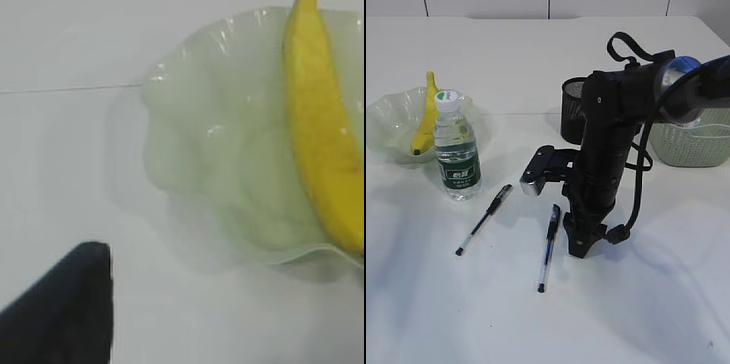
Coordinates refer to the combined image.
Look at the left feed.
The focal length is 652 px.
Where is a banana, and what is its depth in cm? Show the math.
Location: (328, 123)
Edge pixels: (288, 125), (347, 110)
Size in the image = √((347 - 288)² + (125 - 110)²) = 61 px
Physical size ≈ 4.1 cm
Depth = focal length × physical size / size in the image = 652 × 4.1 / 61 = 43.8 cm
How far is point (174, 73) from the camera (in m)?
0.435
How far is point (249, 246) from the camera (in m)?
0.369
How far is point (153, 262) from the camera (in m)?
0.388
